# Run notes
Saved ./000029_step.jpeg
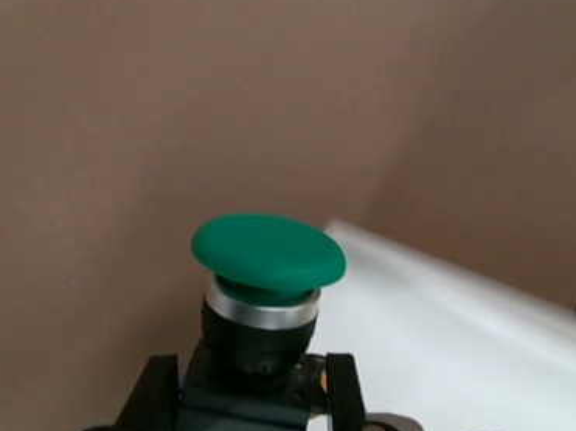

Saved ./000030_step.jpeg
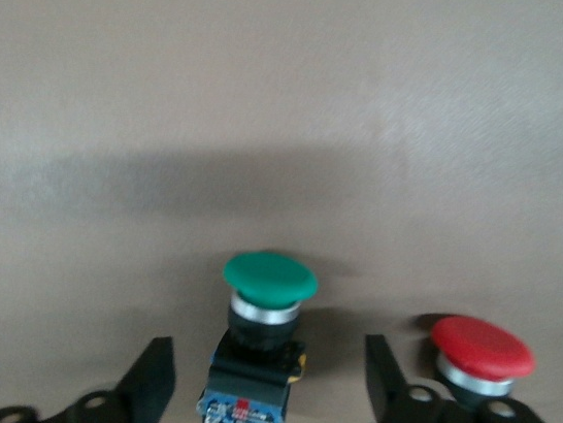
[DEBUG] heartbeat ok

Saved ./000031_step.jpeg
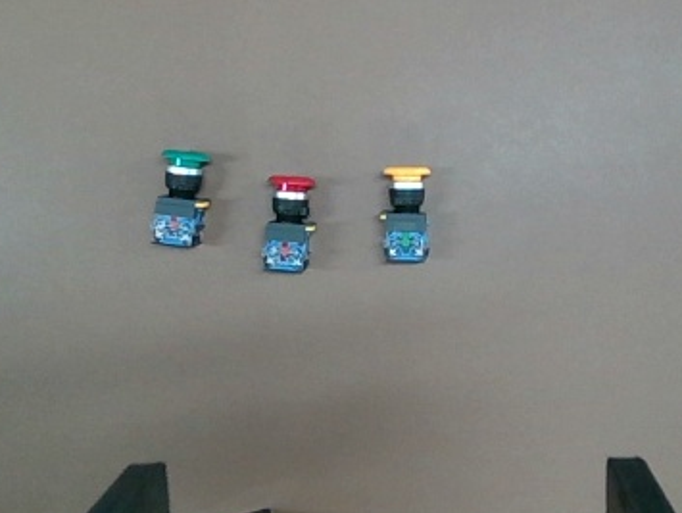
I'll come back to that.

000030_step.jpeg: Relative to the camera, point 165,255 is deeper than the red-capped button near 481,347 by 3.2 centimeters.
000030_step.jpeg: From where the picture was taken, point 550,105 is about 15.9 centimeters away.
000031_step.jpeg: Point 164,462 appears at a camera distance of 66.8 centimeters.
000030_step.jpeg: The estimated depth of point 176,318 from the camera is 19.1 centimeters.
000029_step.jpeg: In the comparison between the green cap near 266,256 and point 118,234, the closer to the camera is the green cap near 266,256.
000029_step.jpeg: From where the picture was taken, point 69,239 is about 34.3 centimeters away.
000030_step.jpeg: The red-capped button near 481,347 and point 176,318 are 13.3 centimeters apart.
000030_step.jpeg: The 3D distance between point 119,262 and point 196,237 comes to 4.0 centimeters.
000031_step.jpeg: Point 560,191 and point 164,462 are 40.7 centimeters apart.
